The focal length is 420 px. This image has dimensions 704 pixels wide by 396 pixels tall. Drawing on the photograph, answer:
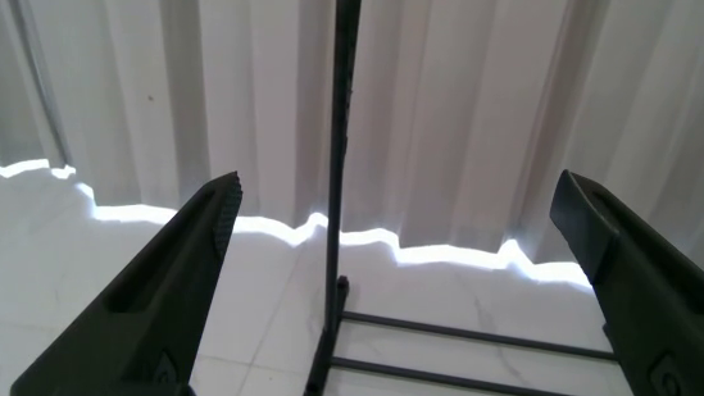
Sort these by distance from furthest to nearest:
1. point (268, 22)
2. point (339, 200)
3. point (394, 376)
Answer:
point (268, 22)
point (394, 376)
point (339, 200)

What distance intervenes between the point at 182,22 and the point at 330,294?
2.767ft

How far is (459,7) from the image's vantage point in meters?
1.00

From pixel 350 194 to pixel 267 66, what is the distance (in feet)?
1.45

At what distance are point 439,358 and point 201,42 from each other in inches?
40.58

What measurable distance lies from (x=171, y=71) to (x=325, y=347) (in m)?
0.88

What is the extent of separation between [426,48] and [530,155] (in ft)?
1.38

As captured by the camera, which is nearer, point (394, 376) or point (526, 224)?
point (394, 376)

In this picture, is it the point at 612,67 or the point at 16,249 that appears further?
the point at 16,249

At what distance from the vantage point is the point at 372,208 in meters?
1.31

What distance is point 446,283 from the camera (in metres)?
1.17

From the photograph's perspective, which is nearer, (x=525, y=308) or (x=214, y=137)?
(x=525, y=308)

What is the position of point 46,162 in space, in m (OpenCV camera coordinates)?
(-1.105, -0.130, 1.528)

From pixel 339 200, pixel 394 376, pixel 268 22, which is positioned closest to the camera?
pixel 339 200

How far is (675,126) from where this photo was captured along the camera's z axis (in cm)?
102.7

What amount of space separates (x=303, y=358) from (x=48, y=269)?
2.368ft

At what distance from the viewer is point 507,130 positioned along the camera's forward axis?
1.12 meters

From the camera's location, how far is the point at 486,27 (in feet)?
3.33

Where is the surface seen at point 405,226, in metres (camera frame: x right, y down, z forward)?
(0.165, 0.087, 1.267)

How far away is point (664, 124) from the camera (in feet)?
3.43

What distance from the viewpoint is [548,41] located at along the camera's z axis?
1001mm

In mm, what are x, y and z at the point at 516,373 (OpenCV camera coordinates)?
(373, 400, 932)

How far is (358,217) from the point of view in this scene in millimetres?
1322
